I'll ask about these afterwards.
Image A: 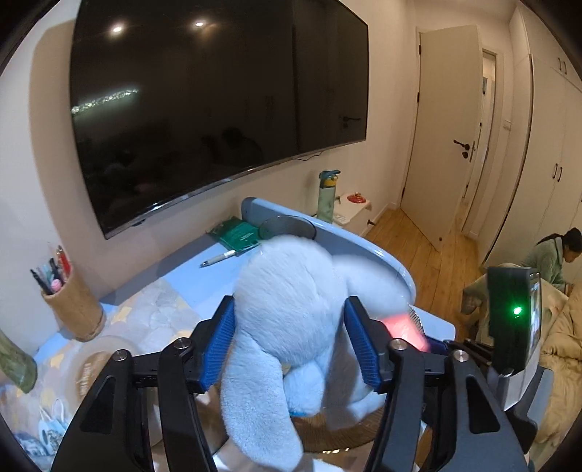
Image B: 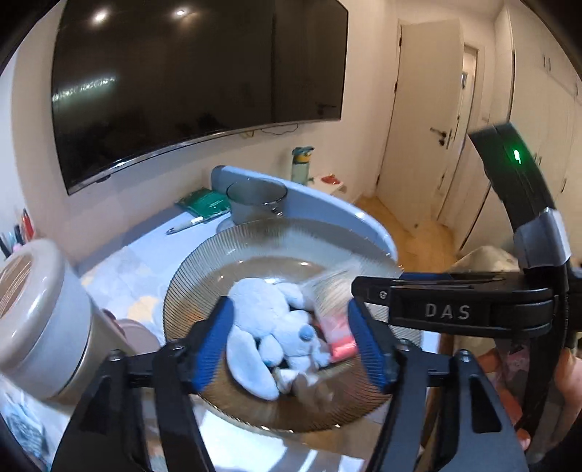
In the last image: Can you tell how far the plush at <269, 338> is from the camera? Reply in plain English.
Around 21.1 cm.
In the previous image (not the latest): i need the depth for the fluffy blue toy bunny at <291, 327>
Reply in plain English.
Maybe 10.4 cm.
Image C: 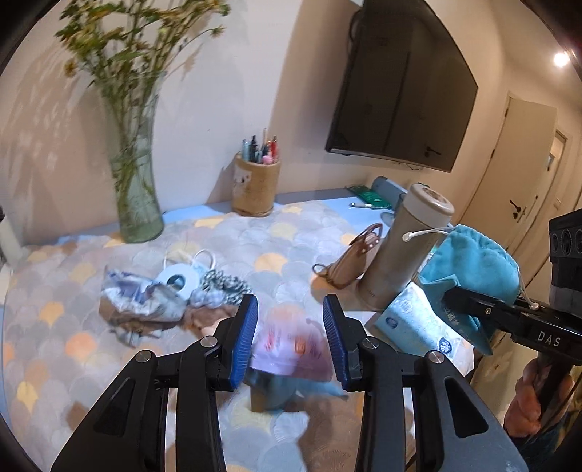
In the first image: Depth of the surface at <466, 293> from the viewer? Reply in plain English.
The surface at <466, 293> sits about 107.4 cm away.
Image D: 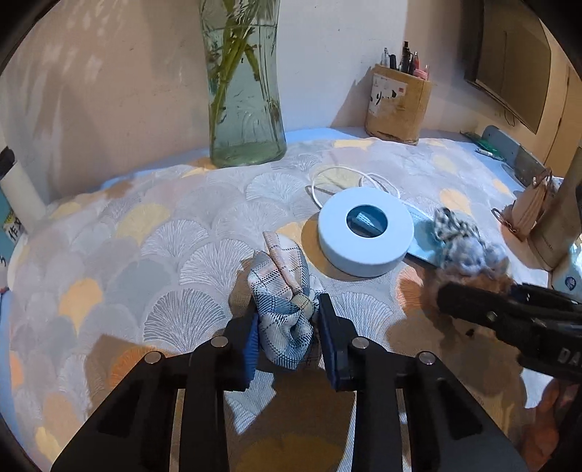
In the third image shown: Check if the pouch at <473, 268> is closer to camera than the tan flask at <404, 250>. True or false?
True
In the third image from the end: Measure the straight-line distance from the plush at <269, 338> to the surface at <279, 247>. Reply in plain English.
Straight line: 16.7 cm.
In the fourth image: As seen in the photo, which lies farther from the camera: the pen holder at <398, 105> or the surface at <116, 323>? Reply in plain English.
The pen holder at <398, 105> is further.
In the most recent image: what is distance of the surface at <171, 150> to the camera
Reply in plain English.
Roughly 26.0 cm.
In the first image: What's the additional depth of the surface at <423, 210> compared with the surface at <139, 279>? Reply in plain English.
It's 148.9 cm farther away.
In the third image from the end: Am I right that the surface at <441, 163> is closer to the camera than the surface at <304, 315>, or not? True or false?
False
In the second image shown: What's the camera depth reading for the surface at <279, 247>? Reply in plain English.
35.3 cm, roughly.
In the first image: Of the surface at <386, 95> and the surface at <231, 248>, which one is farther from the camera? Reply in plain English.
The surface at <386, 95> sits farther back.
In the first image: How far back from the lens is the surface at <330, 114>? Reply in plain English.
Approximately 58.7 cm.
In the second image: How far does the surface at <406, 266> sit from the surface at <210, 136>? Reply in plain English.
Close to 156.2 cm.
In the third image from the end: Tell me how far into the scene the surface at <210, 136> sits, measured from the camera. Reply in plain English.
37.3 cm or so.
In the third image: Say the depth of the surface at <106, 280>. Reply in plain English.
I'd estimate 19.1 cm.
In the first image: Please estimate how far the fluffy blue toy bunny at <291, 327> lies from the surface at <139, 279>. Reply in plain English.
Looks like 43.9 cm.
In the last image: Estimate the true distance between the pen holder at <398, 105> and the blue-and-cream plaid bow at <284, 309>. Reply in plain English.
Around 31.3 cm, point to point.
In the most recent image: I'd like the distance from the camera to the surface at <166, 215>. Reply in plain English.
Depth: 17.5 cm.
